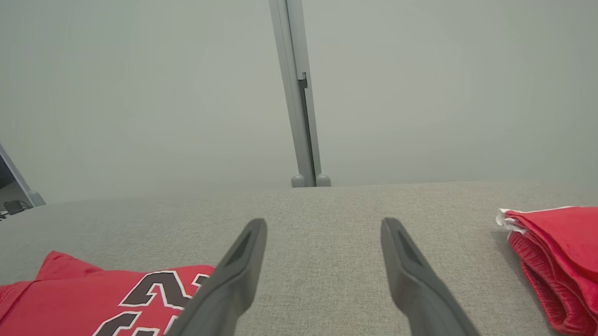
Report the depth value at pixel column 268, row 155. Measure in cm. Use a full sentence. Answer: Pixel column 268, row 155 is at a depth of 81.7 cm.
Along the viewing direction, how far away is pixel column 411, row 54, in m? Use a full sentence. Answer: The camera sees pixel column 411, row 54 at a depth of 0.635 m.
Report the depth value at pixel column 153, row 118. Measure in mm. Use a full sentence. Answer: From the lens, pixel column 153, row 118 is about 837 mm away.
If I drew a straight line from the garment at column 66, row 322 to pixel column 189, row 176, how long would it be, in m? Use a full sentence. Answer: Taking depth into account, the garment at column 66, row 322 and pixel column 189, row 176 are 0.692 m apart.
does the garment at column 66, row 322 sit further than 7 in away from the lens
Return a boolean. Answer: True
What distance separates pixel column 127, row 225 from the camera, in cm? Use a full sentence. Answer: From the lens, pixel column 127, row 225 is about 43.1 cm away.
